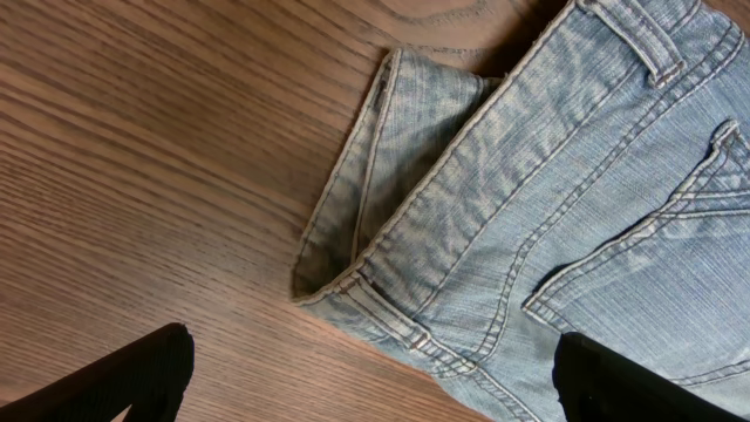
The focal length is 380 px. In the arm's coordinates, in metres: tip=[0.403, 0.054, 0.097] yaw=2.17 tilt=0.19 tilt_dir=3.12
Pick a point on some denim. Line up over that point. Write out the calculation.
Denim: at (532, 212)
Where the gripper would land: (352, 216)
Offset right in the image: about 0.091 m
Offset up in the image: about 0.003 m
Image right, in the arm's axes = (cos(yaw), sin(yaw)) = (cos(2.17), sin(2.17)) = (-0.564, 0.826)
Image up, in the arm's axes = (-sin(yaw), cos(yaw)) = (-0.826, -0.564)
Move = offset right * image right + offset up * image up = 0.091 * (-0.564, 0.826) + 0.003 * (-0.826, -0.564) = (-0.054, 0.073) m
New position = tip + move = (0.403, 0.054) + (-0.054, 0.073) = (0.349, 0.127) m
Distance to move = sqrt((-0.054)^2 + 0.073^2) = 0.091 m
Lined up to begin with (within 0.02 m)? 0.091 >= 0.02, so no
